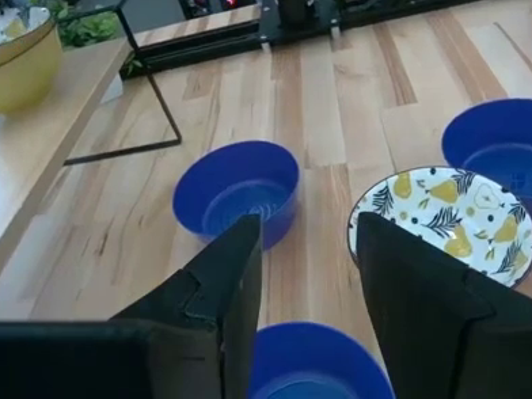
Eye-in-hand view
How far does the patterned bowl at pixel (443, 202) sit to either side of the jaws (inches)? Answer in a sentence.
It comes to 4.9 inches right.
Left or right: where is the blue bowl at pixel (524, 141) relative to the jaws? Tell me briefly.
Should be right.
Compute the distance along the gripper's forward axis from the finger tips to the patterned bowl at pixel (443, 202). Use inches. Tell me briefly.
8.7 inches.
would 6 inches of forward travel leave the gripper short of the blue bowl at pixel (524, 141)
(yes/no)
yes
